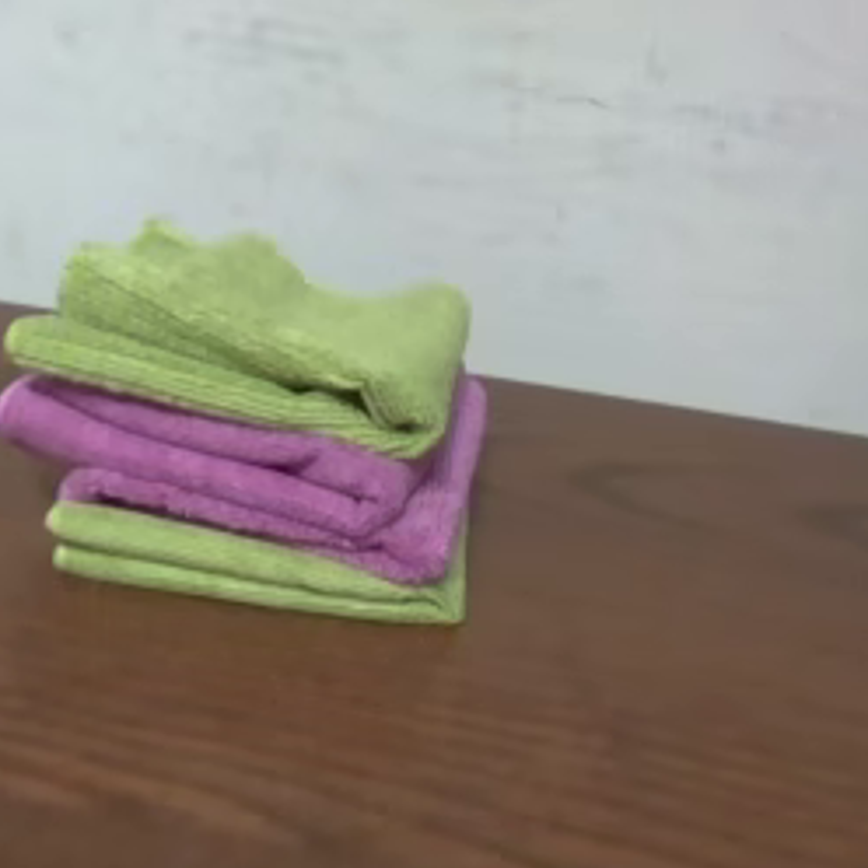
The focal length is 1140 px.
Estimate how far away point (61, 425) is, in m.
0.40
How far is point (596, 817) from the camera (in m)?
0.35
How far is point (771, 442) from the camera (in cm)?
59.7
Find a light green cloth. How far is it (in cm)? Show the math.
Pixel: (197, 327)
Edge pixels: (62, 285), (457, 376)
Size in the image = √((457 − 62)² + (376 − 285)²) = 405 px
Real size ≈ 14.5 cm
Distance from the camera = focal length × real size / size in the image = 1140 × 14.5 / 405 = 40.8 cm
